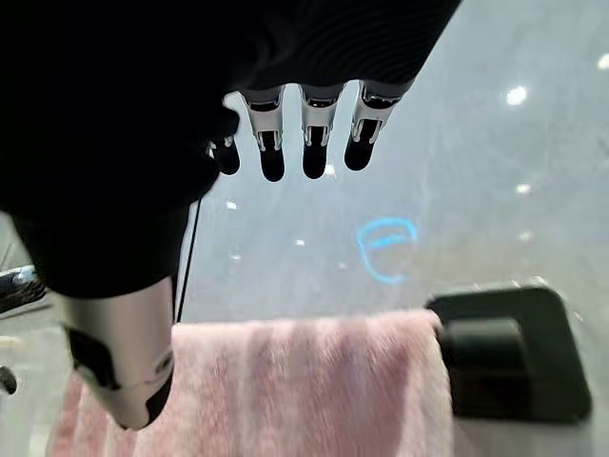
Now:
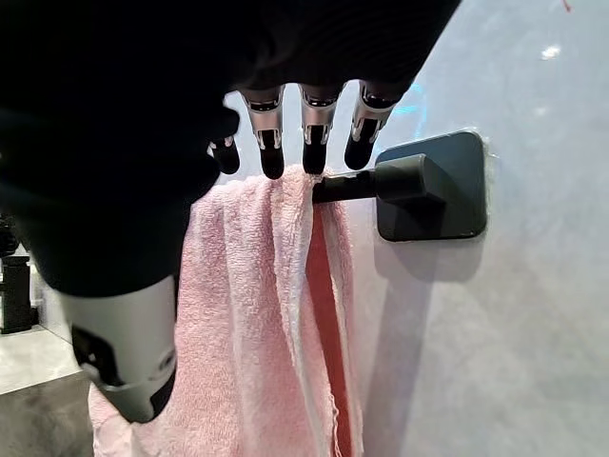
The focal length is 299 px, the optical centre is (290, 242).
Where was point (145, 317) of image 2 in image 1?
on the gripper
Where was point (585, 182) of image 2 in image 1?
out of view
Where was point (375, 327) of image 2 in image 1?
out of view
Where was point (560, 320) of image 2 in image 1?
out of view
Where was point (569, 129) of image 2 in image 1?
out of view
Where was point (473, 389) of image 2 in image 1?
out of view
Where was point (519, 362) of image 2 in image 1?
out of view
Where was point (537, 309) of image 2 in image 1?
out of view
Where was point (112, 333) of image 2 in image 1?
on the gripper
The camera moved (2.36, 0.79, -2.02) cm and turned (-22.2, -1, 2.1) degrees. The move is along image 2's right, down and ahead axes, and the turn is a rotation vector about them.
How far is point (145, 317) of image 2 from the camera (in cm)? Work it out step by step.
In image 1: it moves with the camera, so can't triangulate
Depth by eye ≈ 6.6 cm
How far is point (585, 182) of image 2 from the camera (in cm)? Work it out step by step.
In image 1: out of view, so can't triangulate
Depth by eye ≈ 18.6 cm
